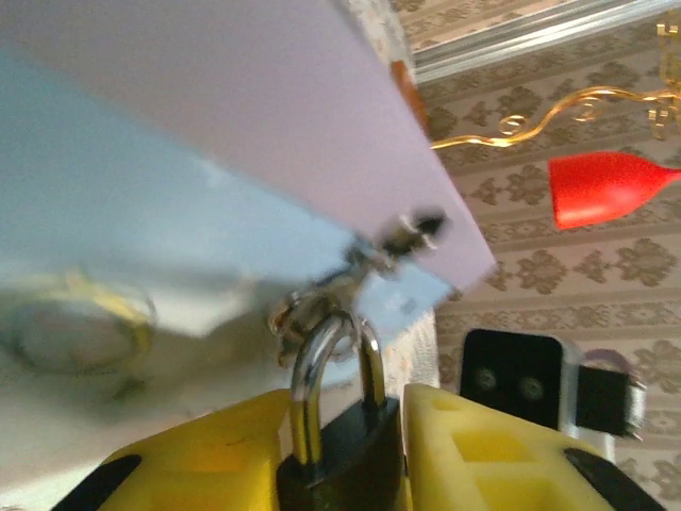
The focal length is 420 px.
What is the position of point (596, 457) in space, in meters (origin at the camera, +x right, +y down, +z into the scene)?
(0.038, 0.030, 0.062)

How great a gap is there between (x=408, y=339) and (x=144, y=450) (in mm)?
446

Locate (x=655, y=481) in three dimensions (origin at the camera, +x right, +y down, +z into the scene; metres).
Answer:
(0.400, 0.289, 0.528)

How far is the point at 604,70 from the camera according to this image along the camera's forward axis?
645 mm

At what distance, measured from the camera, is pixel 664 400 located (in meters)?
0.538

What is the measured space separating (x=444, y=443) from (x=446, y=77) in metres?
0.797

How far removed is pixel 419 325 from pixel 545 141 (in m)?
0.374

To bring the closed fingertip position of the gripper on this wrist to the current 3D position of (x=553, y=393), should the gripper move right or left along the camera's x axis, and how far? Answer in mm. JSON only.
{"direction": "right", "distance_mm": 76}

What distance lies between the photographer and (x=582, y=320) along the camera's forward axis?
0.594m

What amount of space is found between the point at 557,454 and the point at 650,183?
477 millimetres

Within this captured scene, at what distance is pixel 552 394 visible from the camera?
152 millimetres

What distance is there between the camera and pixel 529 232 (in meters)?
0.647

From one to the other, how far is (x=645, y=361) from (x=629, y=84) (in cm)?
41.1

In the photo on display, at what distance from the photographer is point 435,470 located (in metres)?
0.062

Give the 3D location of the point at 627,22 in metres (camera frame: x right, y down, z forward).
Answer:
(0.446, -0.367, 0.647)

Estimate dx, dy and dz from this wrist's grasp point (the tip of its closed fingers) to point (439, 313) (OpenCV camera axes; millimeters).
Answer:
(156, 60, 587)

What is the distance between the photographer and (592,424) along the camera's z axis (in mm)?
146

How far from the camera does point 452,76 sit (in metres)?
0.753

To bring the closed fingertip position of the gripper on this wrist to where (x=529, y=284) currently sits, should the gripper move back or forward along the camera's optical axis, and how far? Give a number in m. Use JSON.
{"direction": "forward", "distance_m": 0.539}

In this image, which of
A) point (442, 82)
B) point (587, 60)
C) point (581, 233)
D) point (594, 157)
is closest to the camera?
point (594, 157)

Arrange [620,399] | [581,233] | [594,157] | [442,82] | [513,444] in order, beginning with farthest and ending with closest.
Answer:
[442,82]
[581,233]
[594,157]
[620,399]
[513,444]

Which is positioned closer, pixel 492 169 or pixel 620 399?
pixel 620 399

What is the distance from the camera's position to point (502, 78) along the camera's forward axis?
714 mm

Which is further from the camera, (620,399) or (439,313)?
(439,313)

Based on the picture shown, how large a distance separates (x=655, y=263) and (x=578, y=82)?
308 millimetres

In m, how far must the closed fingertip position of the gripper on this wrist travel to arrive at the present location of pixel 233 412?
0.028
